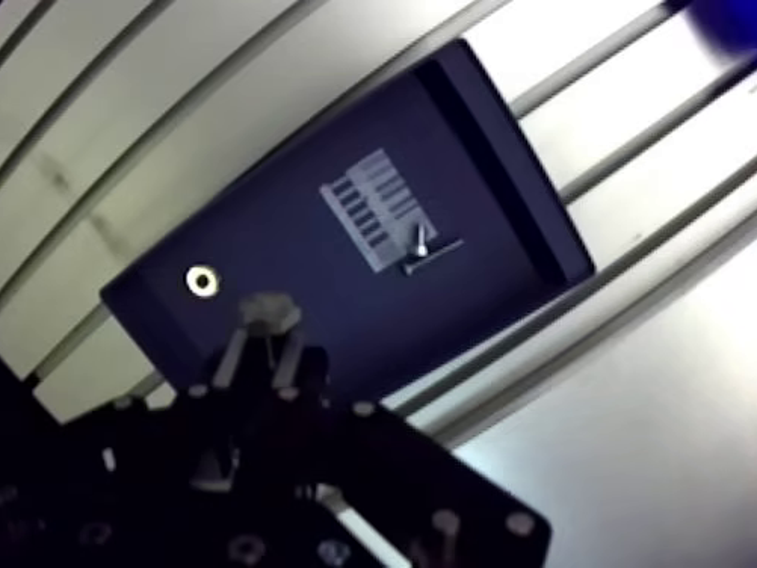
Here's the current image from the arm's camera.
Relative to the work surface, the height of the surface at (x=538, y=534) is 20.2 centimeters.
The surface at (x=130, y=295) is 1.7 centimeters above the work surface.
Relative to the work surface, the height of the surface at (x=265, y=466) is 18.9 centimeters.
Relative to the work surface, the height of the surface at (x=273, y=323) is 12.3 centimeters.
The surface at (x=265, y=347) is 12.4 centimeters above the work surface.
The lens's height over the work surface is 27.6 centimeters.
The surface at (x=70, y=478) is 18.9 centimeters above the work surface.
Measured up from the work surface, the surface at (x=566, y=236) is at 2.5 centimeters.
